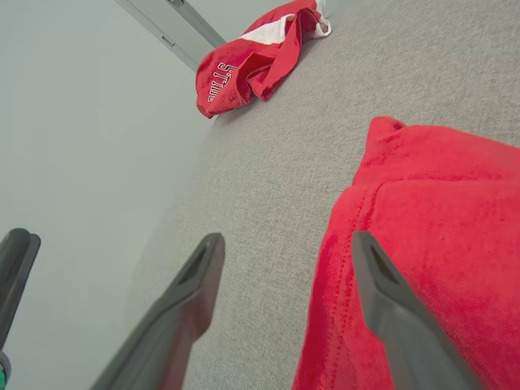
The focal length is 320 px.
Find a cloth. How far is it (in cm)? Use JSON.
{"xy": [250, 64], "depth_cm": 38.4}
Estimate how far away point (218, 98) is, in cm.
40.8
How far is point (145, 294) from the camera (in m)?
0.383
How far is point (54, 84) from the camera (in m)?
0.681
